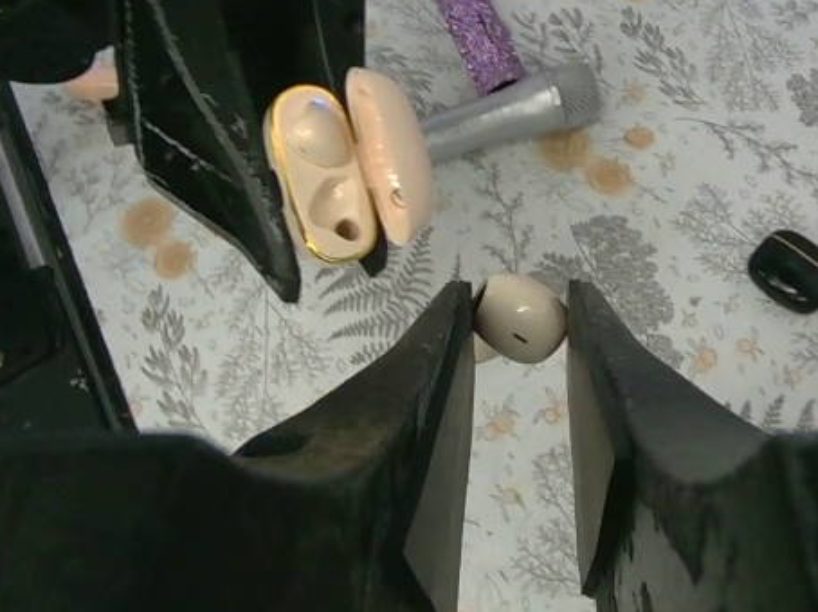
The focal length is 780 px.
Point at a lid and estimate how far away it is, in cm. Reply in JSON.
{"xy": [391, 143], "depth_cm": 21.9}
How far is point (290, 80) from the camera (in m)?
0.27
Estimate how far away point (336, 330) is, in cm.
50.8
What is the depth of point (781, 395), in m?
0.47
